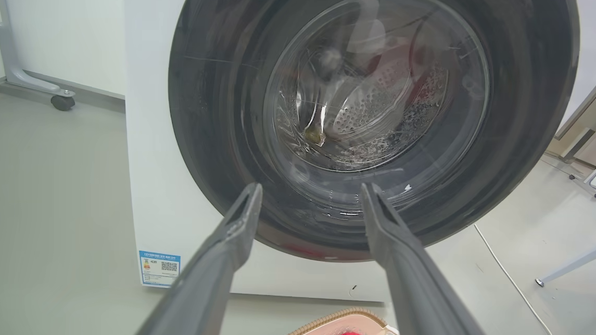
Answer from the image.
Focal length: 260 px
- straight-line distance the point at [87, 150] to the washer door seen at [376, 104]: 82.0 centimetres.
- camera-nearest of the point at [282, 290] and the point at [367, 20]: The point at [367, 20].
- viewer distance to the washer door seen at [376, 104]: 36.9 centimetres.
